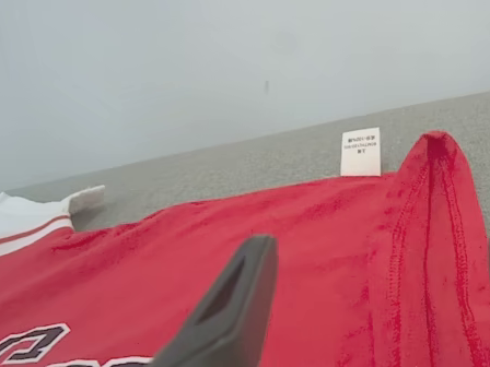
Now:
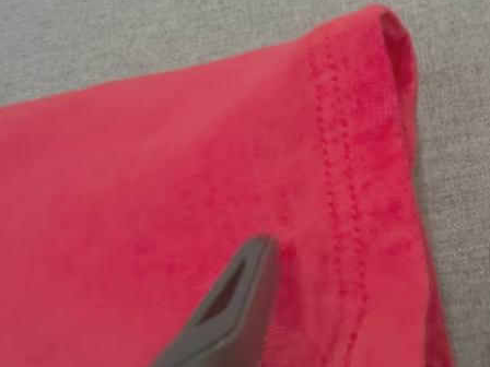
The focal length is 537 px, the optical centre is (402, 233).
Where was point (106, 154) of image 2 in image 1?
[299, 332]
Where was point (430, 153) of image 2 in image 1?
out of view
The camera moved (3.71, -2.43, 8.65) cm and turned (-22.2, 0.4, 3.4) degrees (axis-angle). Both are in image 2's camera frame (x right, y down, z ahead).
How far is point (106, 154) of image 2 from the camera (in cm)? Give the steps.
Match in image 1: (299, 332)
Lens distortion: small
Without the rotation = (299, 332) rotated by (22.2, -0.4, -3.4) degrees = (295, 128)
Shift in x = 295 − 106 = 189 px
Pixels from centre = 295 − 402 = -107 px
Depth = (focal length × move right − pixels from centre × move ahead) ÷ shift = (537 × 3.71 − (-107) × 8.65) ÷ 189 = (1992.27 − (-925.55)) ÷ 189 = 2917.82 ÷ 189 = 15.4 cm
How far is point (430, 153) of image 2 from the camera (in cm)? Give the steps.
Match in image 1: out of view, so can't triangulate
Depth ≈ 13.5 cm
